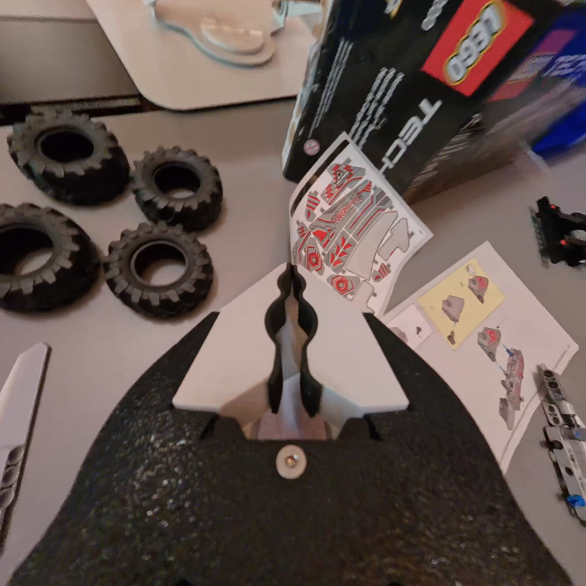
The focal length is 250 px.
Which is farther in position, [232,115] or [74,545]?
[232,115]

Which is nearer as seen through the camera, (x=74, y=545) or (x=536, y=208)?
(x=74, y=545)

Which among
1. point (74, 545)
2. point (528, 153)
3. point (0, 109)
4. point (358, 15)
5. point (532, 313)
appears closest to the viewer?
point (74, 545)

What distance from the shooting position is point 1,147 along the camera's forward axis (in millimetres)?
161

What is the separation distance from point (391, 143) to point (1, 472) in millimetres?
267

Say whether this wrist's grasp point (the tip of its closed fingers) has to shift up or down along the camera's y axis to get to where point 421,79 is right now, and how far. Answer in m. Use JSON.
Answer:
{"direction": "up", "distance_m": 0.100}

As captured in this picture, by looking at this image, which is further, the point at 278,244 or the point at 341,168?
the point at 278,244

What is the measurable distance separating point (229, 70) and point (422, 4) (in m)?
0.197

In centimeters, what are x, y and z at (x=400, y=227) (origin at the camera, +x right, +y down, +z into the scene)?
(6.4, -3.9, 14.6)

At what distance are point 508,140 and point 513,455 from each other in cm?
25.7

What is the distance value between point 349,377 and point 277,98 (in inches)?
11.33

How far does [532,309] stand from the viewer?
235 mm

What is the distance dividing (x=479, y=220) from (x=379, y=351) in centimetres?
26.9

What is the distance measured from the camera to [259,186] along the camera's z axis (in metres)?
0.205

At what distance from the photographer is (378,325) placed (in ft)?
0.298

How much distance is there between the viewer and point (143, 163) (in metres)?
0.155

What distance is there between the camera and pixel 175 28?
0.240 meters

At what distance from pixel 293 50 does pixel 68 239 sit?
12.37 inches

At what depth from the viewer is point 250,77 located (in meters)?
0.244

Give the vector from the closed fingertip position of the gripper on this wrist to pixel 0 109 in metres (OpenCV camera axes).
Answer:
(-0.205, -0.114, 0.019)

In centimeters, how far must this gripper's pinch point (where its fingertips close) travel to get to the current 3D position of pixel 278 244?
4.6

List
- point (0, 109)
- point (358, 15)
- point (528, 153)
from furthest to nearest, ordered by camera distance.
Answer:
1. point (528, 153)
2. point (0, 109)
3. point (358, 15)

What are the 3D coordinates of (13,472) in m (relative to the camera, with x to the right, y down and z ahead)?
(-0.126, 0.081, 0.110)

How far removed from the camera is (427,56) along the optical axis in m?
0.124

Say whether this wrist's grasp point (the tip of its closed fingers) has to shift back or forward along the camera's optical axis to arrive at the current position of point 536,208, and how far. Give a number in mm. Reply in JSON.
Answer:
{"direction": "forward", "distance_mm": 148}

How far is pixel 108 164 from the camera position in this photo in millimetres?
153

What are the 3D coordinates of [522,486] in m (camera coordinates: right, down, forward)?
(0.159, 0.135, 0.171)
